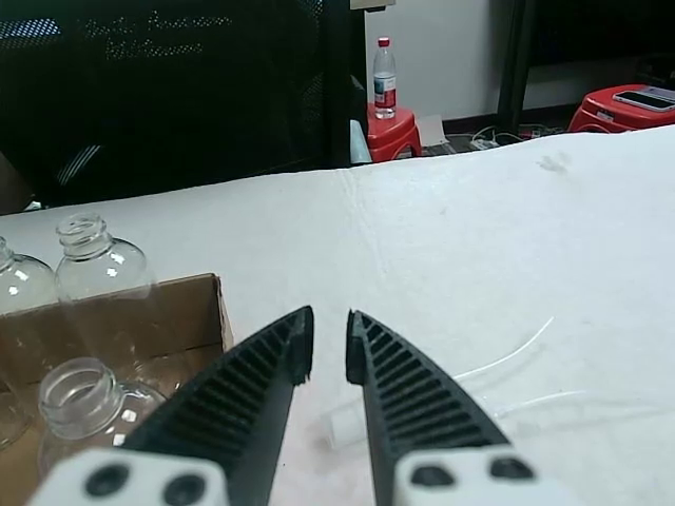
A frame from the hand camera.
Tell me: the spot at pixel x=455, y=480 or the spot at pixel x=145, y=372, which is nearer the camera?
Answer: Of the spot at pixel x=145, y=372 and the spot at pixel x=455, y=480, the one nearer the lens is the spot at pixel x=455, y=480.
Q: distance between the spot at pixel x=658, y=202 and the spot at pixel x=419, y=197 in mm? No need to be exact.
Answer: As the crow flies, the spot at pixel x=658, y=202 to the spot at pixel x=419, y=197 is 190 millimetres.
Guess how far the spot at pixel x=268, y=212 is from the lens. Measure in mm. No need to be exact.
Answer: The distance between the lens and the spot at pixel x=268, y=212 is 410 millimetres.
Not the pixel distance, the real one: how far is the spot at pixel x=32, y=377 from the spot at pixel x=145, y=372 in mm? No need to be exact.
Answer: The spot at pixel x=145, y=372 lies at a distance from the spot at pixel x=32, y=377 of about 54 millimetres.
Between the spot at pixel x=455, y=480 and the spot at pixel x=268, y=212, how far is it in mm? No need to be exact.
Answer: Straight-line distance, the spot at pixel x=268, y=212 to the spot at pixel x=455, y=480: 355 millimetres.
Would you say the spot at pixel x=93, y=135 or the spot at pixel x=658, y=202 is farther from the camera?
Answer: In terms of distance to the camera, between the spot at pixel x=93, y=135 and the spot at pixel x=658, y=202 the larger belongs to the spot at pixel x=93, y=135.
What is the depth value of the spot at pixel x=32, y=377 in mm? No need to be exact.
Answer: The depth of the spot at pixel x=32, y=377 is 244 millimetres.
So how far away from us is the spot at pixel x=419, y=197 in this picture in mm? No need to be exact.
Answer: In this image, the depth of the spot at pixel x=419, y=197 is roughly 413 millimetres.
